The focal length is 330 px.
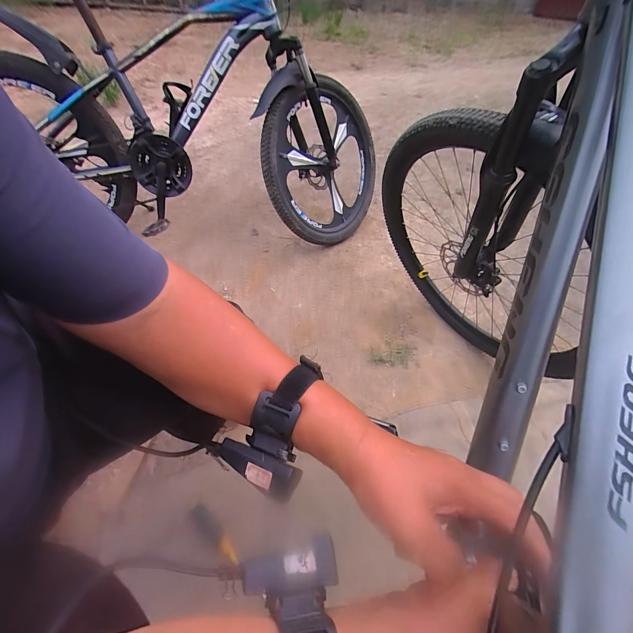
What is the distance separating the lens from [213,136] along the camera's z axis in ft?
6.13

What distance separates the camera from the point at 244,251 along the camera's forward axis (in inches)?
48.95

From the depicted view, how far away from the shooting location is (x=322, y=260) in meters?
1.20

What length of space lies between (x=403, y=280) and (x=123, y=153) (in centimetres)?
99.1

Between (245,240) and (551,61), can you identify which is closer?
(551,61)

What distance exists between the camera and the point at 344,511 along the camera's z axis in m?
0.71

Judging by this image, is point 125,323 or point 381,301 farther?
point 381,301

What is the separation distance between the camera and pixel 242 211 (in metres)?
1.38

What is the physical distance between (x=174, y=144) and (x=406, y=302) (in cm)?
88.1

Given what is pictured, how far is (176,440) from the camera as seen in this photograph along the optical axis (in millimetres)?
761

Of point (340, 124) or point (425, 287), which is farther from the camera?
point (340, 124)

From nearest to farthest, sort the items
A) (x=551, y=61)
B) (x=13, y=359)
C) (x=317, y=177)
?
(x=13, y=359)
(x=551, y=61)
(x=317, y=177)

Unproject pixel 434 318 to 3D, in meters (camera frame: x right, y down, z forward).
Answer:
(0.378, 0.005, 1.049)

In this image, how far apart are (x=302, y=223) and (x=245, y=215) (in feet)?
1.20

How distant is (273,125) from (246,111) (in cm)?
147.4

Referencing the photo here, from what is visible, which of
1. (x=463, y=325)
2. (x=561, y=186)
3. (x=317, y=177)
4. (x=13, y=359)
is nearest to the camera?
(x=13, y=359)

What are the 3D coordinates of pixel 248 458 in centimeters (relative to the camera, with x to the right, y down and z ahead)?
(-5.7, 12.0, 27.5)

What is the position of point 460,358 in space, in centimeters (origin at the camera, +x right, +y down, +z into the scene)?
(42.3, 12.4, 96.0)

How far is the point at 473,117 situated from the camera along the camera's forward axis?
0.53m

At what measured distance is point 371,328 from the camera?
1008mm

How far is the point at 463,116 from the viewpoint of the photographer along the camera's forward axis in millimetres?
548

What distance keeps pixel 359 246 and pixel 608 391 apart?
115.3cm

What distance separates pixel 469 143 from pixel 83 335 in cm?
62.3
